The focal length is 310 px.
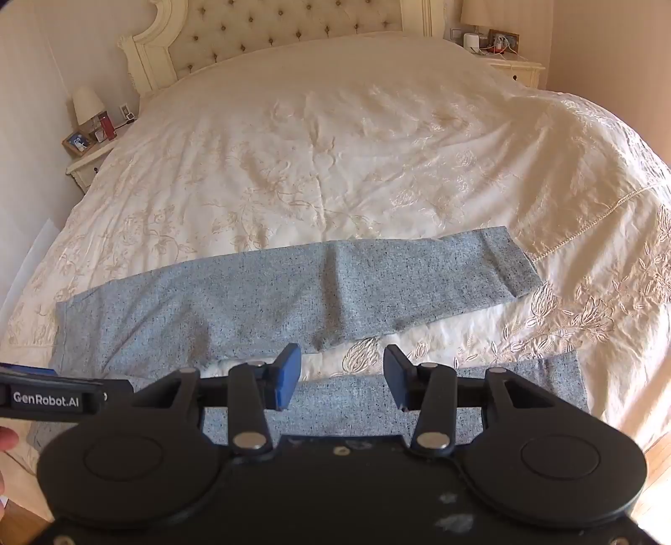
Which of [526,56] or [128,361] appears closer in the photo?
[128,361]

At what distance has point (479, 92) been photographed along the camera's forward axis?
0.821 m

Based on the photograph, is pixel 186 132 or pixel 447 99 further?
pixel 186 132

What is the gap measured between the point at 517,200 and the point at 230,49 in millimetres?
1780

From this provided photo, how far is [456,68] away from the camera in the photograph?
39.32 inches

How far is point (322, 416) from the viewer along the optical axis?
1.150ft

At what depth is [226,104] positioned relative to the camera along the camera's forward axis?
1055mm

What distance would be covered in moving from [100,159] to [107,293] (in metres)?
1.574

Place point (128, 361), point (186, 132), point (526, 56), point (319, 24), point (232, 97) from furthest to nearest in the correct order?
point (526, 56)
point (319, 24)
point (232, 97)
point (186, 132)
point (128, 361)

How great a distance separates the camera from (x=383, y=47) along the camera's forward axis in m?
1.213

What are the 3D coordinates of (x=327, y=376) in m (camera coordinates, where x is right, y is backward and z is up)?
(-0.020, -0.380, -0.128)

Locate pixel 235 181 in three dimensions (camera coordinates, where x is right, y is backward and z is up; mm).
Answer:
(-250, -674, 218)

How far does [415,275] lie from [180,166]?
740 mm

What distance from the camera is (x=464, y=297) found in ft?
1.368

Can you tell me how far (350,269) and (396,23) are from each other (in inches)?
71.81

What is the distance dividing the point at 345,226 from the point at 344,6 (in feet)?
5.421

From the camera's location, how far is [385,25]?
4.696ft

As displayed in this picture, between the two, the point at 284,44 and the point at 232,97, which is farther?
the point at 284,44

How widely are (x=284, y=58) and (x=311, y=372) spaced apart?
59.46 inches

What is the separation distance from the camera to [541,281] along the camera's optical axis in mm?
391

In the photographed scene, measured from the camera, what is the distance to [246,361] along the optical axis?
0.401 meters

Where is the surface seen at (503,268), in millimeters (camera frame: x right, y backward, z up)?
(242, -430, 11)

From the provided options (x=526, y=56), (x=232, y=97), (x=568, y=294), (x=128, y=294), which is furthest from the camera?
(x=526, y=56)
